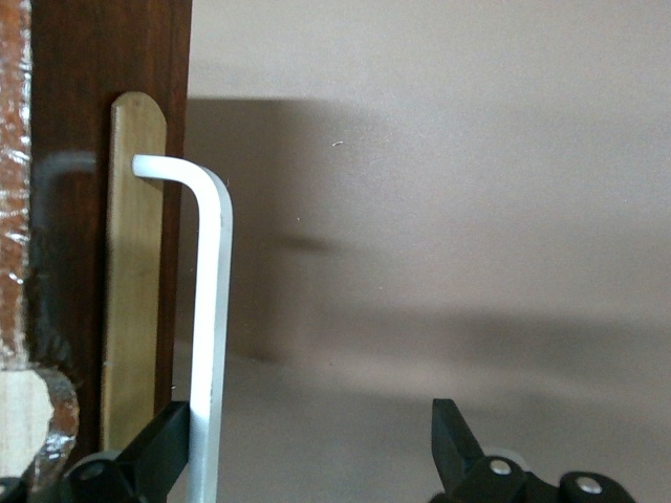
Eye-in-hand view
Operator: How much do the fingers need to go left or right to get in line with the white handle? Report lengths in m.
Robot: left by 0.030
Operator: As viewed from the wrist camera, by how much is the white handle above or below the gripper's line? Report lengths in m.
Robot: up by 0.079
